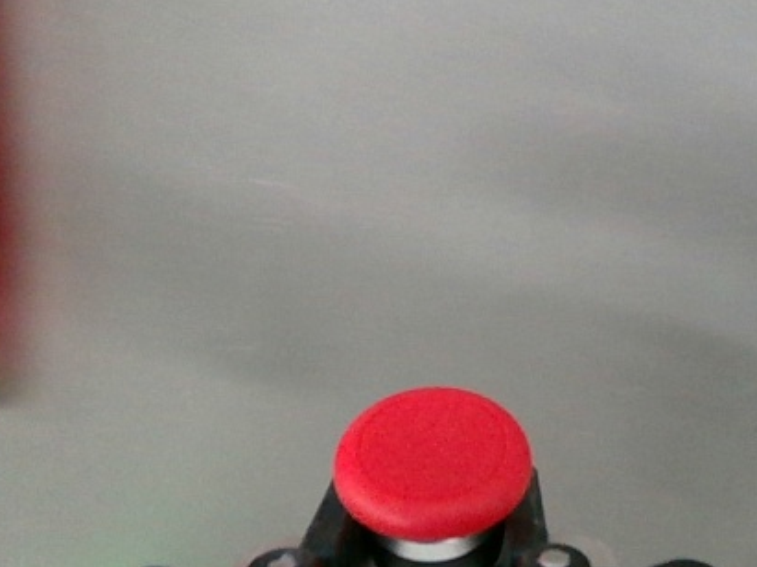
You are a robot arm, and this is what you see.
Does the width of the red-capped button @ (433, 464) exceed 0.027 meters? Return a boolean.
True

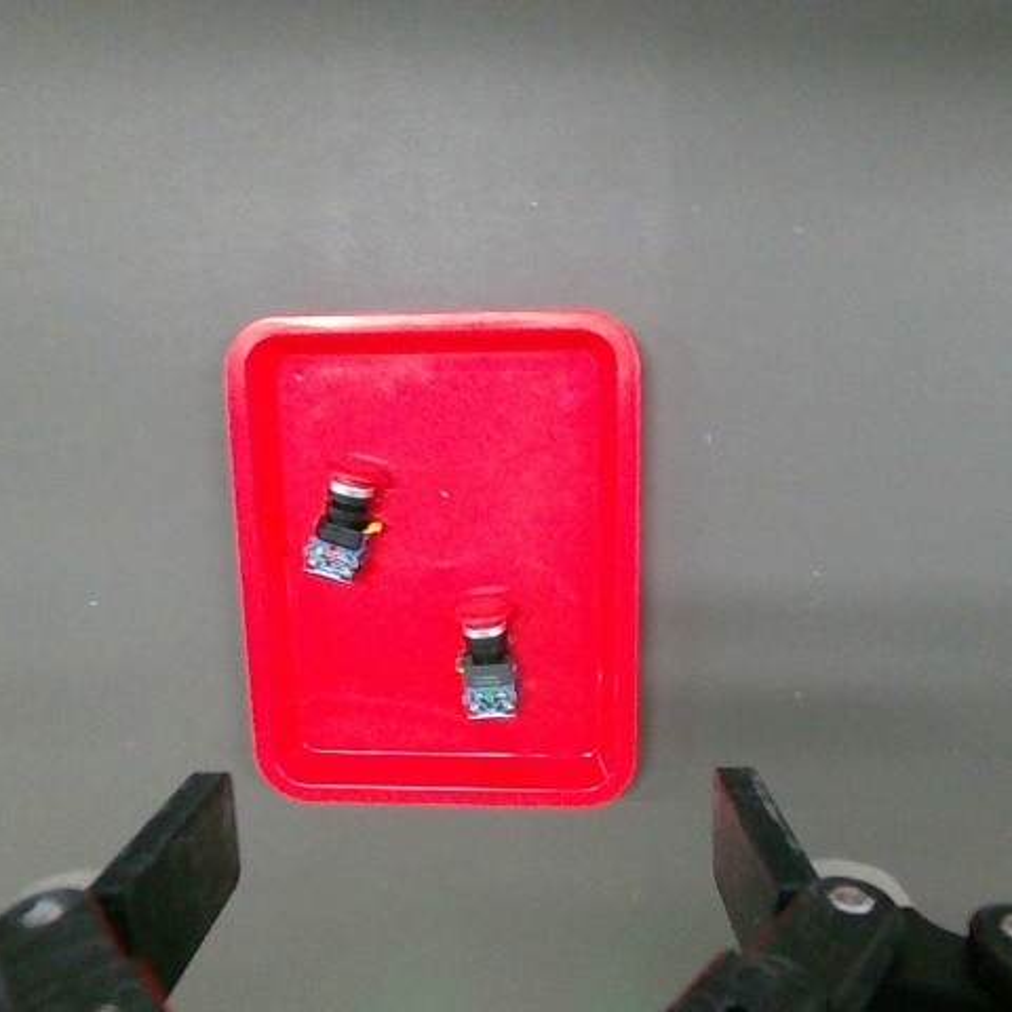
Does the width of the tray @ (492, 422) exceed 0.6 meters? Return a boolean.
False

